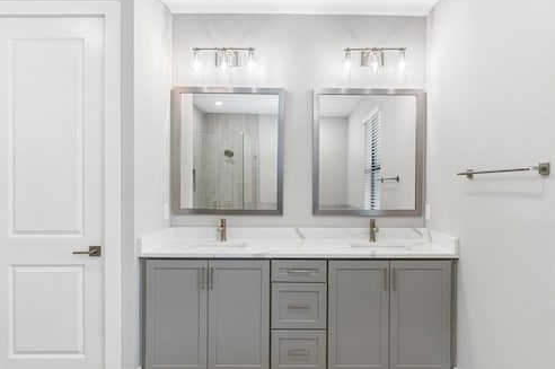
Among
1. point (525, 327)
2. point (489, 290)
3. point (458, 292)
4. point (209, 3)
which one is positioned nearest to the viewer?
point (525, 327)

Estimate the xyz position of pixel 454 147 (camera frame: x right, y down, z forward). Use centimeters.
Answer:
(115, -24, 243)

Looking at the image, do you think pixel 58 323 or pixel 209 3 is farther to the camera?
pixel 209 3

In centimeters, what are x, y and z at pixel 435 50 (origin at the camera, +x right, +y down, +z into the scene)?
(116, -98, 275)

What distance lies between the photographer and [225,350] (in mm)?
2462

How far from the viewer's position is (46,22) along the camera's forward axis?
2.43 meters

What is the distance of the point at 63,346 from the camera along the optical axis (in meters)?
2.43

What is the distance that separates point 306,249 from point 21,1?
2.34m

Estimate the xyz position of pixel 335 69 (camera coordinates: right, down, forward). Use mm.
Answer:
(460, -904, 3002)

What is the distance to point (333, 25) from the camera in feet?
9.81

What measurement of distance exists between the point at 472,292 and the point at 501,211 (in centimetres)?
61

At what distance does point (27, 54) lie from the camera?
244cm

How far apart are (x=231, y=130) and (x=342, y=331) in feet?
5.47

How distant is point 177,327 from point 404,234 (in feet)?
5.82

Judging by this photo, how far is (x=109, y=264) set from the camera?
2.39 meters

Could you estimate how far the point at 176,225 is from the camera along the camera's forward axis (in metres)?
3.03

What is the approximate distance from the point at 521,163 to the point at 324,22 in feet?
6.24

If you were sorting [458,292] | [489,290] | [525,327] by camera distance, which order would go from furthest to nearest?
1. [458,292]
2. [489,290]
3. [525,327]

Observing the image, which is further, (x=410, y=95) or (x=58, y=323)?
(x=410, y=95)

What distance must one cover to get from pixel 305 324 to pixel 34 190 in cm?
189

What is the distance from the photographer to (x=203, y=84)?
10.0 feet

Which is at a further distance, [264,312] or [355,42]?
[355,42]

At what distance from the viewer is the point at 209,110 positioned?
9.91ft
